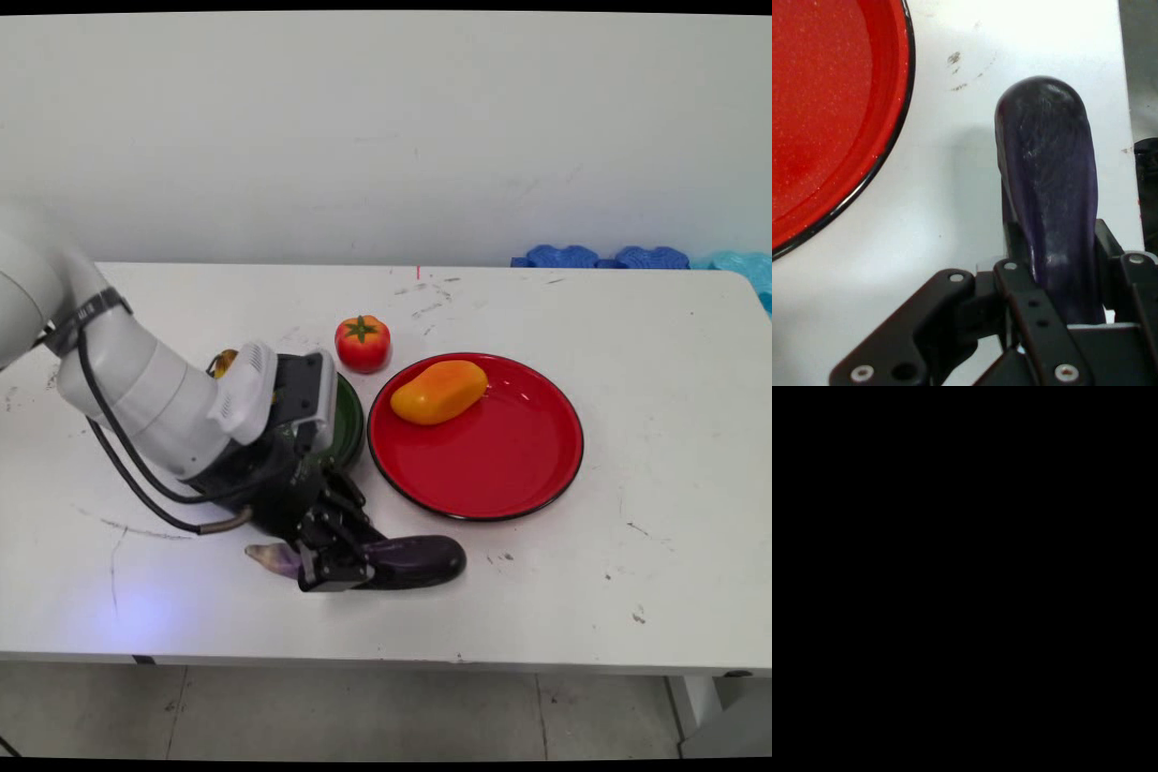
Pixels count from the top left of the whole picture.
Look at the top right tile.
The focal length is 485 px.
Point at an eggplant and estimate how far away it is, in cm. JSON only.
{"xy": [1049, 193], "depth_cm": 17.7}
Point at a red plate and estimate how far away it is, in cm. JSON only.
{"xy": [800, 121], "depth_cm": 25.3}
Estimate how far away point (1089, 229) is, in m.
0.177
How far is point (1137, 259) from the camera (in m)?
0.151
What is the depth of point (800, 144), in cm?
24.9
